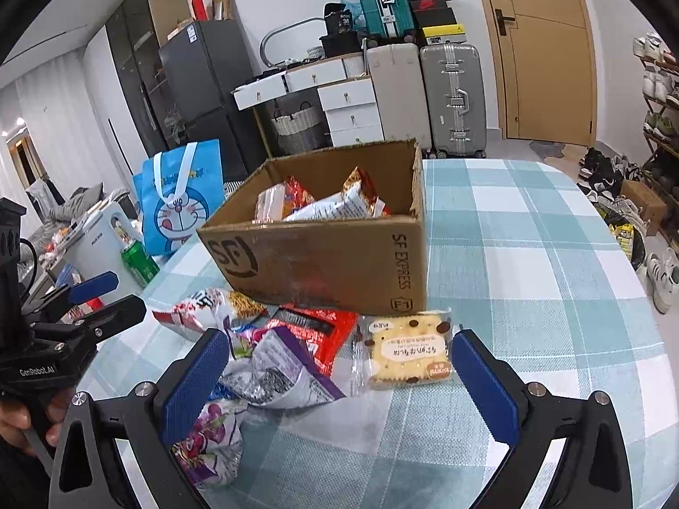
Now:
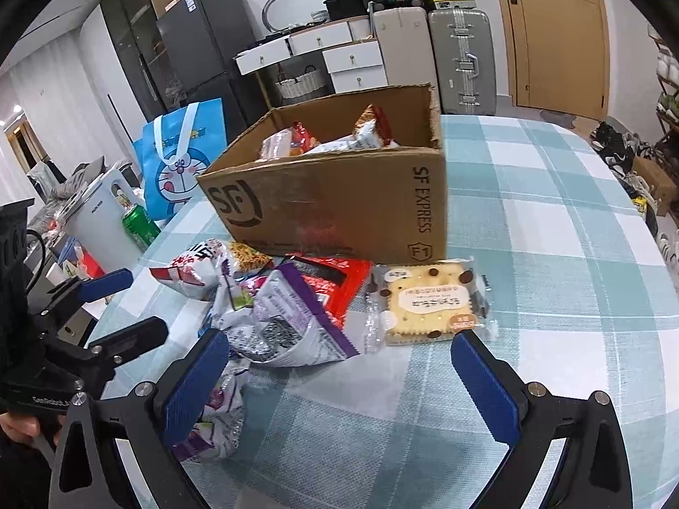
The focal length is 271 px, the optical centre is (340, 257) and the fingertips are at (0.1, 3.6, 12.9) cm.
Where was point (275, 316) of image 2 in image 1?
[271, 367]
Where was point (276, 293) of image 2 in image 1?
[271, 349]
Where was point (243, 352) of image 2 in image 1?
[242, 395]
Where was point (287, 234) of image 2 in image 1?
[280, 286]
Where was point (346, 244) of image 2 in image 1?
[334, 297]
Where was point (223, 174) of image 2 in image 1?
[222, 230]
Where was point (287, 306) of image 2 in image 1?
[281, 359]
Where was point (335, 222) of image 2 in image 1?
[325, 278]
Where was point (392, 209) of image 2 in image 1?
[375, 269]
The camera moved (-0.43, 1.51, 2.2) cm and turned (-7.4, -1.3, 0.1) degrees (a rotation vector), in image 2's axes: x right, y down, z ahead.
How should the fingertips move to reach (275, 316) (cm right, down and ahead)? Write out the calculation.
In image 1: (271, 367)
Lens distortion: too large to triangulate
Depth by eye ≈ 12.8 cm
Right of the camera ≈ -3.2 cm
Down from the camera ≈ 2.9 cm
From the fingertips = (right, down, depth) − fingertips = (-3.2, 2.9, 12.8) − (0.1, 3.6, 12.9) = (-3.3, -0.7, -0.1) cm
Between the fingers? maybe
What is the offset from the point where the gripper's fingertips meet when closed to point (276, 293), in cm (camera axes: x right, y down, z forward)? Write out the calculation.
In image 1: (271, 349)
Lens distortion: too large to triangulate
Depth by eye ≈ 12.5 cm
Right of the camera = (x − centre x) × depth ÷ focal length = (276 − 340) × 12.5 ÷ 271 = -3.0 cm
Down from the camera = (y − centre y) × depth ÷ focal length = (293 − 257) × 12.5 ÷ 271 = 1.7 cm
From the fingertips = (right, down, depth) − fingertips = (-3.0, 1.7, 12.5) − (0.1, 3.6, 12.9) = (-3.1, -1.9, -0.4) cm
Between the fingers? no
